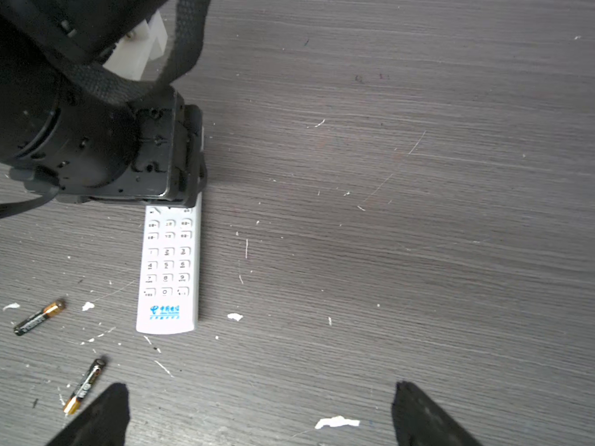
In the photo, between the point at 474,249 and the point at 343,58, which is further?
the point at 343,58

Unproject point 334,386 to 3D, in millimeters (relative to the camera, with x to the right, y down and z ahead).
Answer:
(28, 125, 246)

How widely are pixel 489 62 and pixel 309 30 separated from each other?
0.182 m

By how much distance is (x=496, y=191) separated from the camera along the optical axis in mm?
290

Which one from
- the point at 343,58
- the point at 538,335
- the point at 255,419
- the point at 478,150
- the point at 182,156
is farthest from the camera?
the point at 343,58

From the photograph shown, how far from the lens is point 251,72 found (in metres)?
0.315

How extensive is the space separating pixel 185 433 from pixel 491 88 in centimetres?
40.4

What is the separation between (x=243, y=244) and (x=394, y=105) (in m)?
0.195

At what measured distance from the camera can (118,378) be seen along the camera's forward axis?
24.1 centimetres

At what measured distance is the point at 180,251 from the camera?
250 mm

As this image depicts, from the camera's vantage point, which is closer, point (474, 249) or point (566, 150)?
point (474, 249)

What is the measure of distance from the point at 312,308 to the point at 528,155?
23.6cm

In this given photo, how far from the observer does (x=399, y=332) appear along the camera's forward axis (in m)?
0.258

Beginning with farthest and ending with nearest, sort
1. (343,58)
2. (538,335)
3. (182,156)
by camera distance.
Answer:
(343,58) > (538,335) > (182,156)

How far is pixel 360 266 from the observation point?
0.270m

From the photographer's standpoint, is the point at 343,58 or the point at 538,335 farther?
the point at 343,58

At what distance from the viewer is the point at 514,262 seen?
0.903 feet

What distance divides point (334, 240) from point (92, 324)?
0.755 ft

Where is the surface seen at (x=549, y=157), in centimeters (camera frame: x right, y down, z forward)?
(22.4, -5.5, 29.9)

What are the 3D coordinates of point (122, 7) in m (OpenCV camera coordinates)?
(-0.058, -0.066, 0.093)

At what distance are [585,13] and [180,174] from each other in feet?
1.391

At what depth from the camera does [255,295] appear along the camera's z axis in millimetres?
261

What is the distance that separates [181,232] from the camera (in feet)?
0.832
